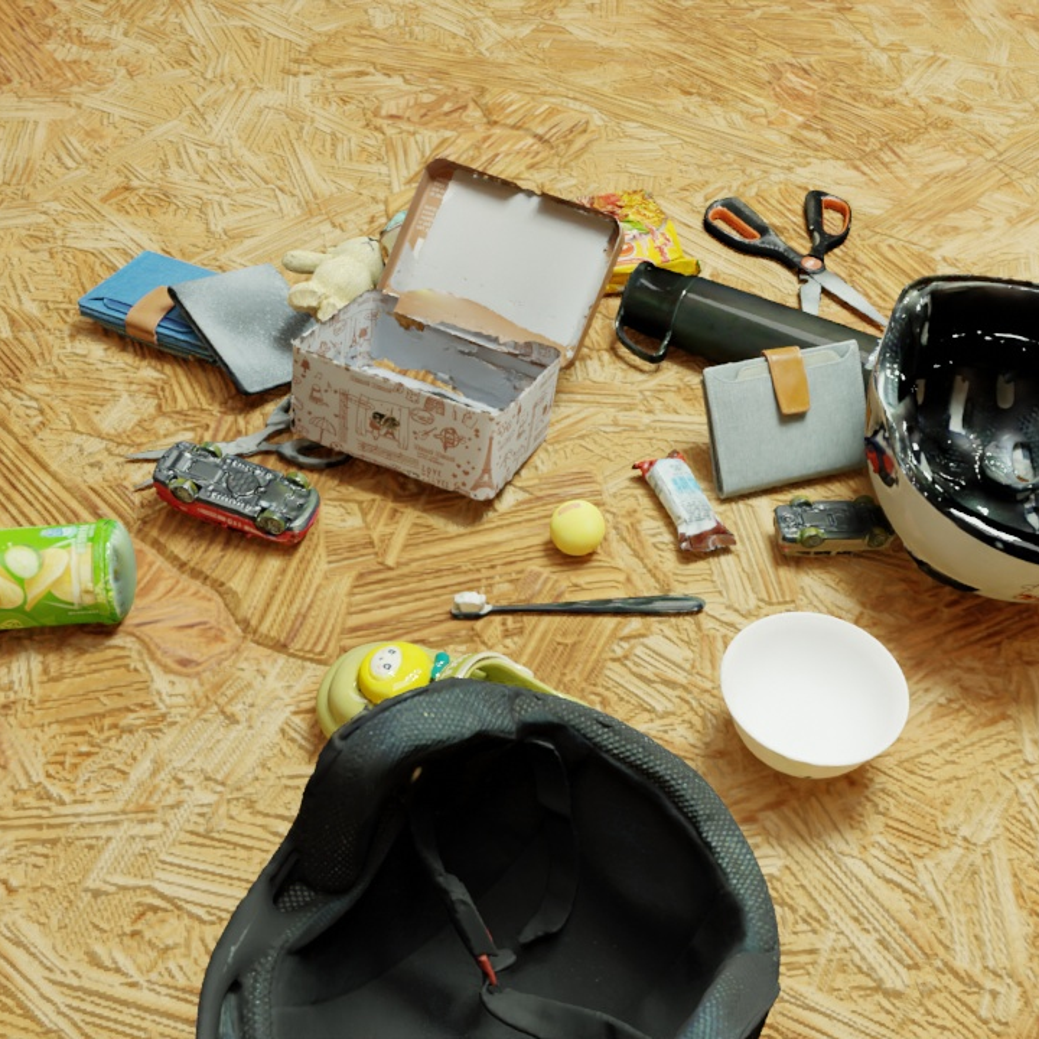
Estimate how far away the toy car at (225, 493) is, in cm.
96.3
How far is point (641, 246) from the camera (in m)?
1.191
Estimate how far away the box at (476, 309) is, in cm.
103.7
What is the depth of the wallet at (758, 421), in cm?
102.3
